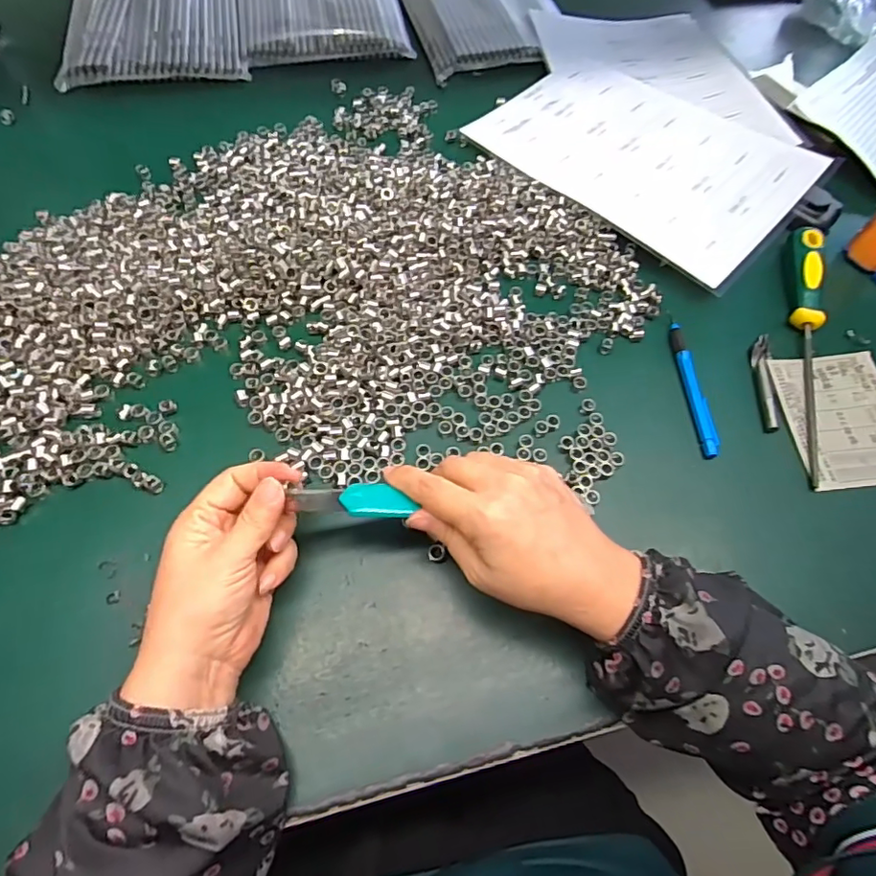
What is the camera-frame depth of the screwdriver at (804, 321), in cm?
43.6
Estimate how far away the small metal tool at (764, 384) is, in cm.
43.0
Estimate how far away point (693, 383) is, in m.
0.415
